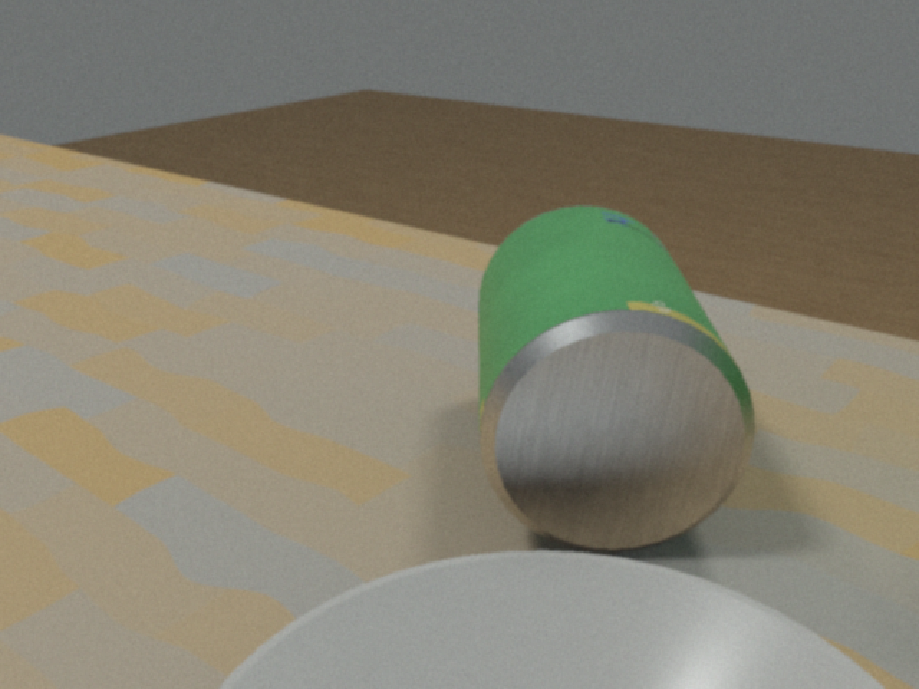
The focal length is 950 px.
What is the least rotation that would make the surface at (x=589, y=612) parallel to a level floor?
About 32°
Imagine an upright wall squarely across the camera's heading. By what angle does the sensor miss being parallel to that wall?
About 23°
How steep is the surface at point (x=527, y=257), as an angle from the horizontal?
About 36°
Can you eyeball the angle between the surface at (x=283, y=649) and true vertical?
About 59°
